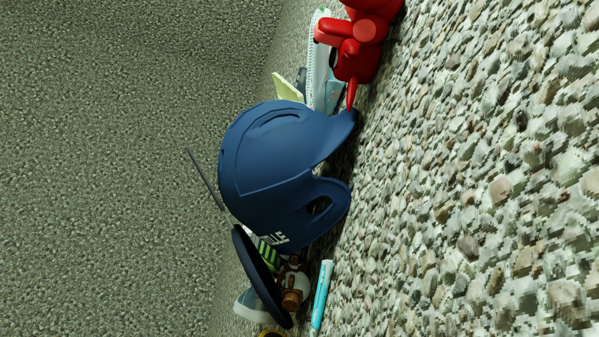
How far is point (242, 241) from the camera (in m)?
0.709
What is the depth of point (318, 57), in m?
0.798
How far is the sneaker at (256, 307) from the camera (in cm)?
93.6
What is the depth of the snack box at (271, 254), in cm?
86.6
